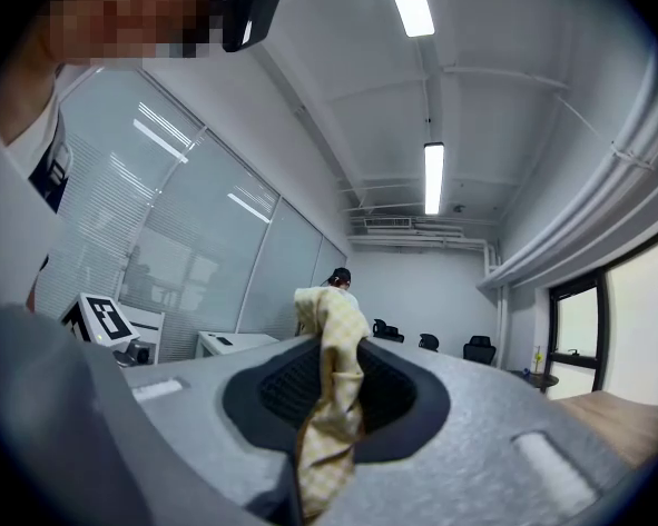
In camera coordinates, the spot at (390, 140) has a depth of 206.4 cm.
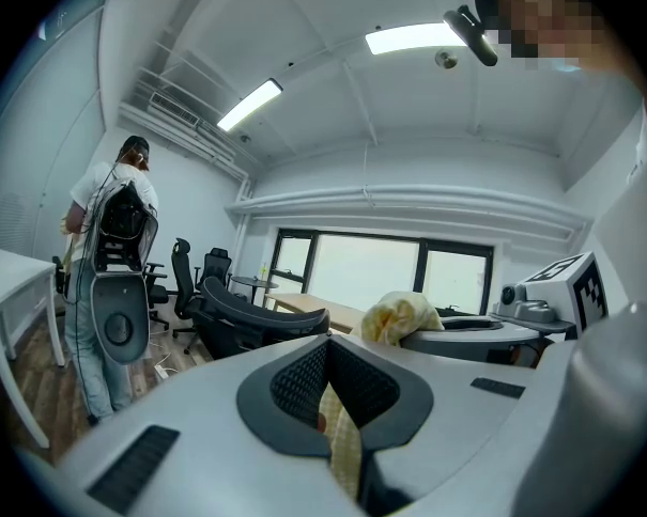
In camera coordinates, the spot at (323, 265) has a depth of 287.6 cm.
